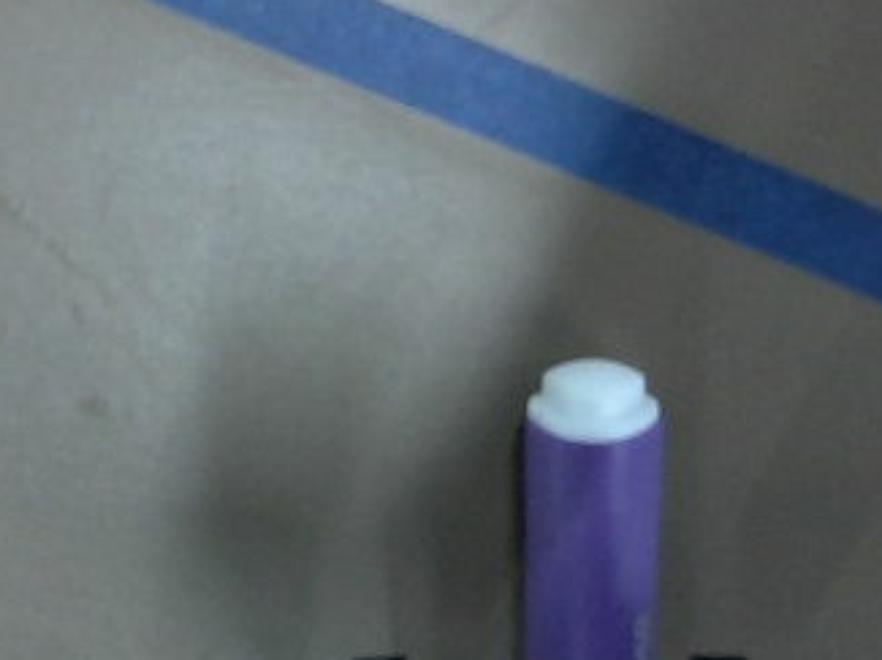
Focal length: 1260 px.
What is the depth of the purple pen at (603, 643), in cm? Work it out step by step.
Physical span ~ 1.5 cm
Opposite edges: (525, 643), (649, 643)
Span in the image = 649 - 525 = 124 px
Distance = focal length * physical span / span in the image = 1260 * 1.5 / 124 = 15.2 cm
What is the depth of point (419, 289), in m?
0.152
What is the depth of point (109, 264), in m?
0.153
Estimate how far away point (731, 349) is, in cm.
15.2
